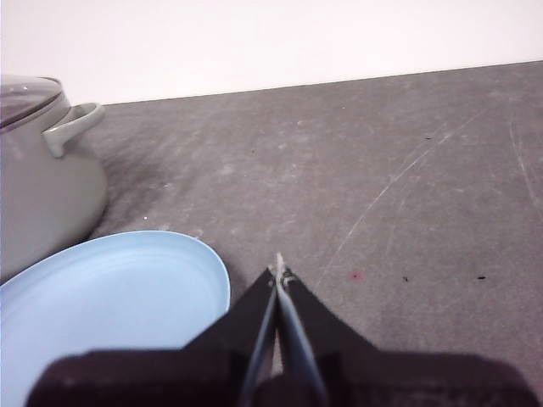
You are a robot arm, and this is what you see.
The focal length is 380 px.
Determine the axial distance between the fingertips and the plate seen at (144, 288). approximately 14.8 cm
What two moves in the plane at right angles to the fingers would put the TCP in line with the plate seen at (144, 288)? left: 10.7 cm / down: 10.4 cm
